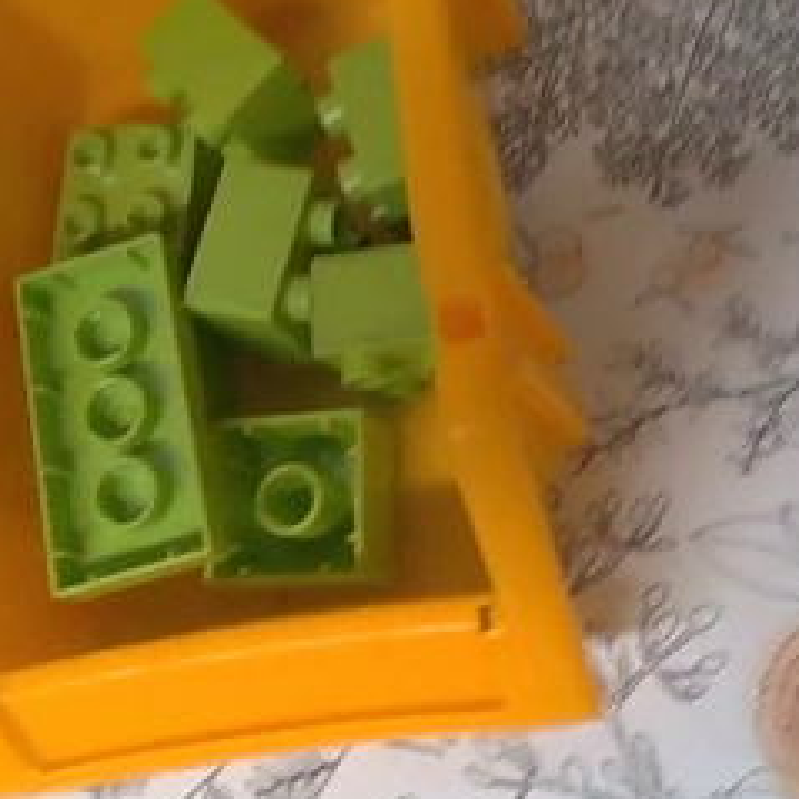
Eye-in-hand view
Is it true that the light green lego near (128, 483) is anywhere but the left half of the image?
No
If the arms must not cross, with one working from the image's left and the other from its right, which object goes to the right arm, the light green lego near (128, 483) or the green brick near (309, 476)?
The green brick
